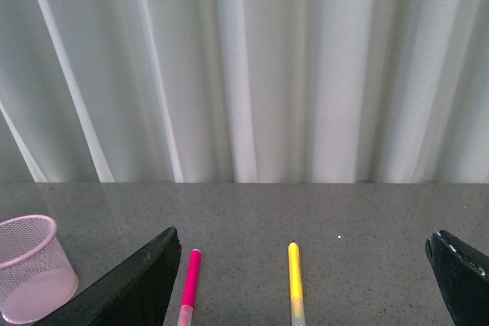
<question>I'm aiming for the pink pen at column 190, row 278: left or right from here?</question>
<answer>left</answer>
<question>How far should the end effector advance along its axis to be level with the yellow marker at column 295, row 278, in inches? Number only.</question>
<answer>9.1</answer>
<question>State whether the cup at column 25, row 271 appears left or right of the gripper.</question>
<answer>left</answer>
